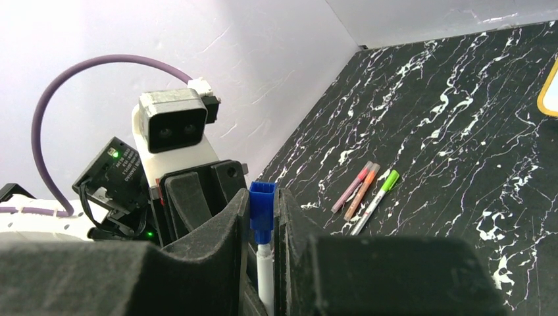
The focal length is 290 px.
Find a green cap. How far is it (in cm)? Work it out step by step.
Position in the image: (394, 174)
Edge pixels: (384, 191), (396, 171)
Size in pixels = √((396 − 384)² + (191 − 171)²) = 23 px
Physical size ≈ 4.0 cm
Distance = focal length × physical size ÷ size in pixels = 290 × 4.0 ÷ 23 = 50.4 cm
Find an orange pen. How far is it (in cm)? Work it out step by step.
Position in the image: (374, 169)
Edge pixels: (345, 220), (377, 164)
Size in pixels = √((377 − 345)² + (220 − 164)²) = 64 px
Physical size ≈ 12.0 cm
Distance = focal length × physical size ÷ size in pixels = 290 × 12.0 ÷ 64 = 54.4 cm
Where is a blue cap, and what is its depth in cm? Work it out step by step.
Position in the image: (262, 189)
Edge pixels: (259, 243), (262, 182)
Size in pixels = √((262 − 259)² + (243 − 182)²) = 61 px
Physical size ≈ 3.2 cm
Distance = focal length × physical size ÷ size in pixels = 290 × 3.2 ÷ 61 = 15.2 cm
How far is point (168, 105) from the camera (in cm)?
19.2
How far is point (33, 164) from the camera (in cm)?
63.0
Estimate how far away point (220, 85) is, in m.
0.762
